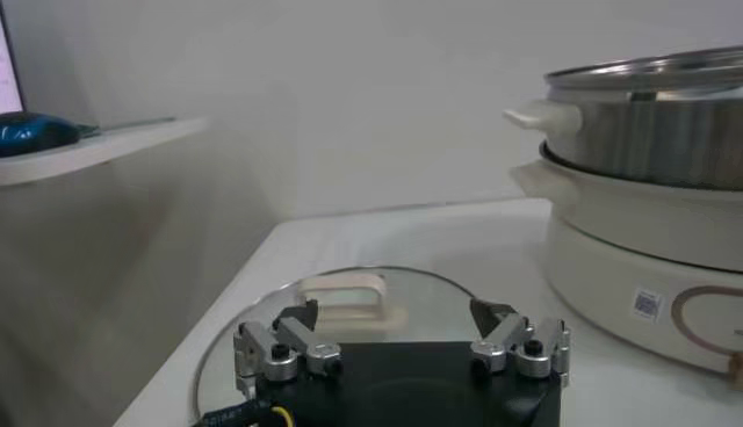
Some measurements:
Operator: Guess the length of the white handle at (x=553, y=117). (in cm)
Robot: approx. 7.0 centimetres
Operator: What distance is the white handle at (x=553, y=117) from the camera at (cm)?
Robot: approx. 30.5 centimetres
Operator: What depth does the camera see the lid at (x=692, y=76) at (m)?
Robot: approx. 0.225 metres
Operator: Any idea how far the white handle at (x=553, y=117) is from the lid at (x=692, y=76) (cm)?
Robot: approx. 9.2 centimetres
